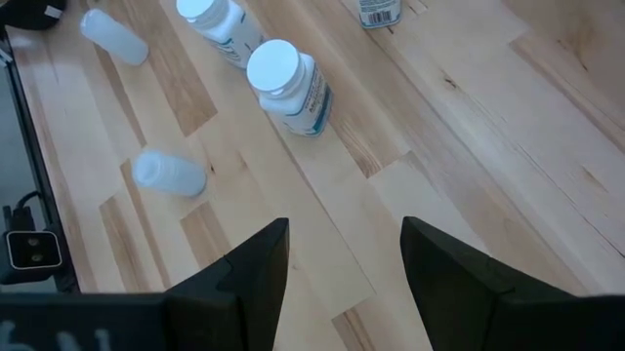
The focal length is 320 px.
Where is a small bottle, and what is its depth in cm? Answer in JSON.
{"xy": [103, 29], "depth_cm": 32.8}
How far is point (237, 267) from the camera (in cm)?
7.0
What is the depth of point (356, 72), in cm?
29.2
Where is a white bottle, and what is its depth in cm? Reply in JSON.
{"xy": [285, 77], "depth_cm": 21.6}
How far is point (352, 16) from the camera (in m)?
0.30
